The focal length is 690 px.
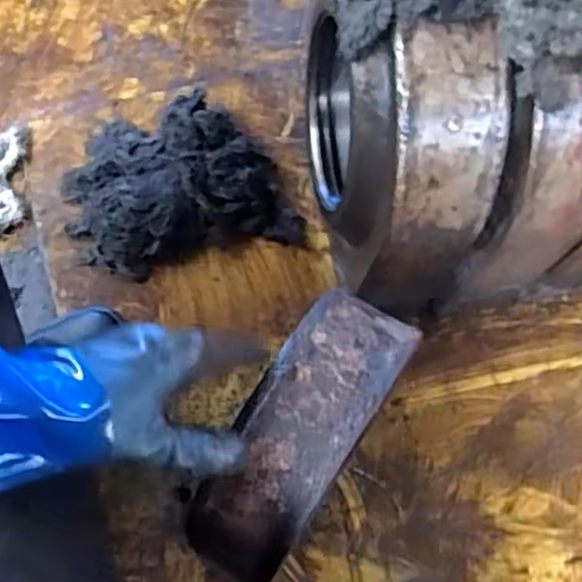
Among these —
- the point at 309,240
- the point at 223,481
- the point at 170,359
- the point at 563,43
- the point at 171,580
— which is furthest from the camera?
the point at 309,240

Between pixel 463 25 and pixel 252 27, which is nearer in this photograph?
pixel 463 25

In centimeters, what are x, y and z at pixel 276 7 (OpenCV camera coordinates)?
(-2.7, -36.8, 100.9)

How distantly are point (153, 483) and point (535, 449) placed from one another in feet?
1.339

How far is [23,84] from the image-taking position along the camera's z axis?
903mm

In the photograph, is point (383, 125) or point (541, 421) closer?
point (383, 125)

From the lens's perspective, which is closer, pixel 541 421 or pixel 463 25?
pixel 463 25

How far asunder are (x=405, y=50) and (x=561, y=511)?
0.479 m

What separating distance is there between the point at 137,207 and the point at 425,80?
347mm

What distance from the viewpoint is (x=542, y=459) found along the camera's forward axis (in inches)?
29.52

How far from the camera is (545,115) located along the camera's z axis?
588 mm

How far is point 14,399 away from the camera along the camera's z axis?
36.0 centimetres

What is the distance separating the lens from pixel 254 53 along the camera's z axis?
0.964 m

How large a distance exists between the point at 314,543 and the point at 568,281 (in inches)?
15.58

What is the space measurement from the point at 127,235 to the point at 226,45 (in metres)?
0.332

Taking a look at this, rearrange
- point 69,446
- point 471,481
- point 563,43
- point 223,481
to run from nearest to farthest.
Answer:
point 69,446 → point 223,481 → point 563,43 → point 471,481

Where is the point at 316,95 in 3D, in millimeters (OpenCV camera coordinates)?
(21, -184, 727)

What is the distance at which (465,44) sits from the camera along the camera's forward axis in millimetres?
571

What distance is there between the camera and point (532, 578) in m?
0.689

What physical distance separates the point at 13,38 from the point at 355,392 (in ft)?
2.385

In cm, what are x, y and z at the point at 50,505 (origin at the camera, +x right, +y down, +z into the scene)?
(-24.7, 22.0, 66.1)

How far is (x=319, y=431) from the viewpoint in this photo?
0.467 metres

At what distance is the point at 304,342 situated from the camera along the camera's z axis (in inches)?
19.61
